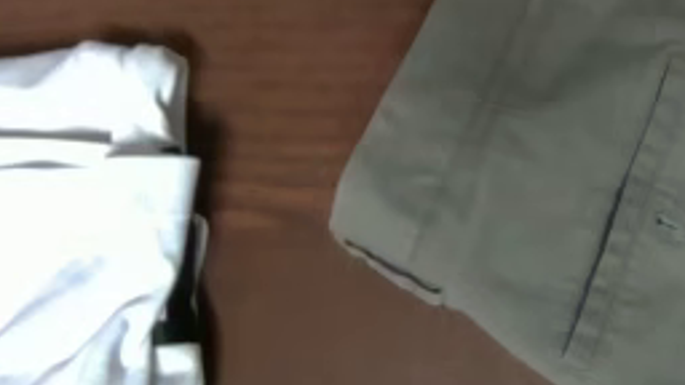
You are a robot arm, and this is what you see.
(1) Estimate the distance that separates point x=624, y=143 and point x=266, y=60. Answer in millimeters. Tell me briefly.
Solution: Roughly 165 mm.
(2) Less than 700 mm from the camera: is that where point x=161, y=4 is?
Solution: Yes
(3) What is the depth value of point x=624, y=143? Answer in millimeters. Tell me briefly.
Solution: Approximately 359 mm.
(4) Estimate the camera's range to point x=266, y=60. Answer in millimeters. Tell me briefly.
Solution: 407 mm, roughly.
